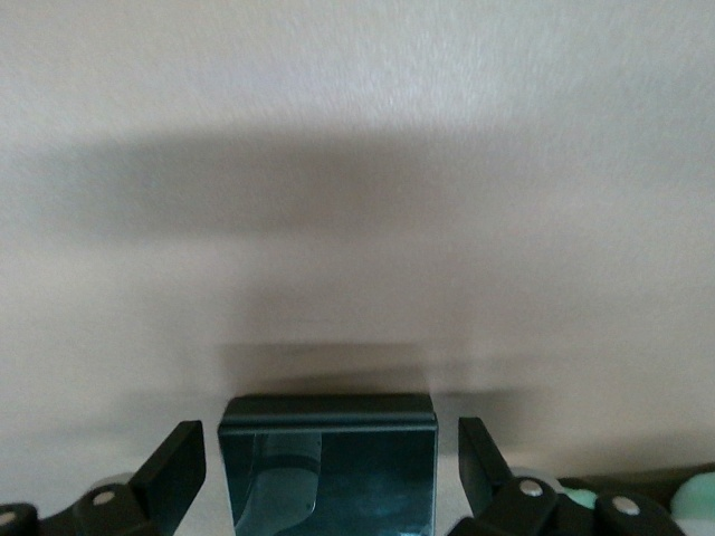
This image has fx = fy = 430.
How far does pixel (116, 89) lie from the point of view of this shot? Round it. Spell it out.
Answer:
twelve centimetres
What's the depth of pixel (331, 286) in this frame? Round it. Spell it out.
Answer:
fourteen centimetres
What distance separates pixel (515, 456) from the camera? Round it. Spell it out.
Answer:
sixteen centimetres
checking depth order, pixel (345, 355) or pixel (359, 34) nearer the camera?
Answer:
pixel (359, 34)
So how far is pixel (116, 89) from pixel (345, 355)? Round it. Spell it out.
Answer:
eleven centimetres
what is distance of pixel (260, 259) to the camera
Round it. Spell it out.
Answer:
fourteen centimetres
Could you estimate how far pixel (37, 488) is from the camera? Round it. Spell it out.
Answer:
seventeen centimetres
